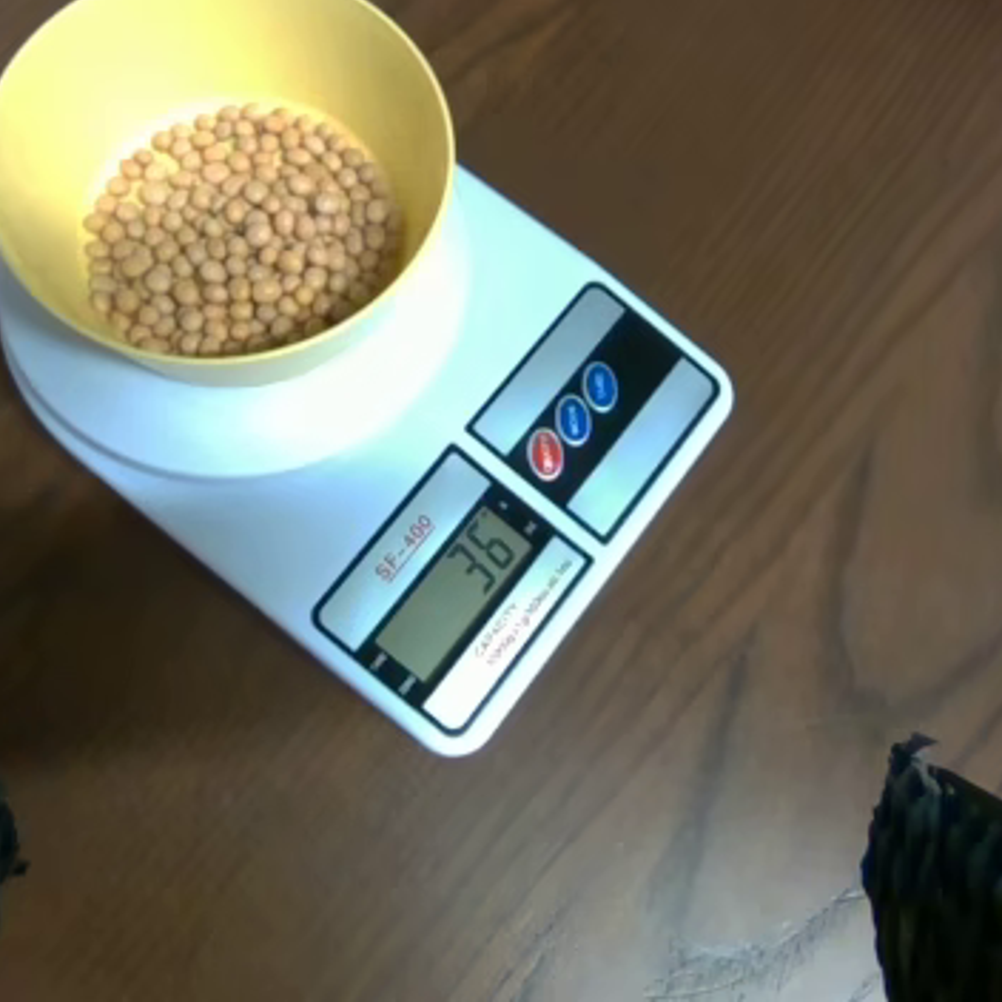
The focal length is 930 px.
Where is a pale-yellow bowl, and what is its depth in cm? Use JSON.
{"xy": [160, 49], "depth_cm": 26.3}
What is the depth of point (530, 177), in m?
0.334
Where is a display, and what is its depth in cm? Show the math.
Location: (476, 565)
Edges: (398, 663), (508, 524)
Span in pixels = √((508 − 398)² + (663 − 524)²) = 177 px
Actual span ≈ 5.2 cm
Depth = focal length × actual span / span in pixels = 930 × 5.2 / 177 = 27.3 cm
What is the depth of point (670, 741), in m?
0.280
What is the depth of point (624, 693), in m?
0.283
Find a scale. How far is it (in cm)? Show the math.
Location: (419, 491)
Edges: (198, 557), (491, 190)
Span in pixels = √((491 − 198)² + (557 − 190)²) = 470 px
Actual span ≈ 15.0 cm
Depth = focal length × actual span / span in pixels = 930 × 15.0 / 470 = 29.7 cm
